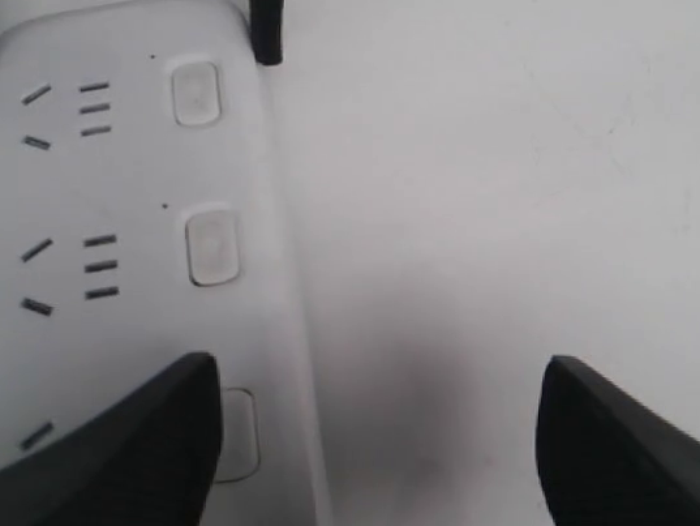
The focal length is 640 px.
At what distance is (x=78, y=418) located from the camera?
13.5 centimetres

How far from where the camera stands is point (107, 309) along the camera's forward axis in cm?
14.3

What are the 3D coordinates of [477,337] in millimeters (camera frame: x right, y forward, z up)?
(33, 165, -19)

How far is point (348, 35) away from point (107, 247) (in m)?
0.097

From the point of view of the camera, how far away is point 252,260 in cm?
14.7

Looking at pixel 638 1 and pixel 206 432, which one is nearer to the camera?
pixel 206 432

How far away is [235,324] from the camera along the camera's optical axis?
14.2cm

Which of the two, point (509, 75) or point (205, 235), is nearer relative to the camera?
point (205, 235)

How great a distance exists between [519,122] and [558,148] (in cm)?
1.3

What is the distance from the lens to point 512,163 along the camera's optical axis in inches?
7.07

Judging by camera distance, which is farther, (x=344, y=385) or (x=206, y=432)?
(x=344, y=385)

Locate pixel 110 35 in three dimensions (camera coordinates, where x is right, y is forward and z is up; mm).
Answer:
(-60, 165, 57)

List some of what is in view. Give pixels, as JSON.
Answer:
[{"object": "switch", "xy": [239, 432]}]

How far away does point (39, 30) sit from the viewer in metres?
0.166

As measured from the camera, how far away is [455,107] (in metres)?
0.186

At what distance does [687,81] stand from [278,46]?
11.8 centimetres

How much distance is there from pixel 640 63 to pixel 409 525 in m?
0.144

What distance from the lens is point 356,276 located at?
0.563ft
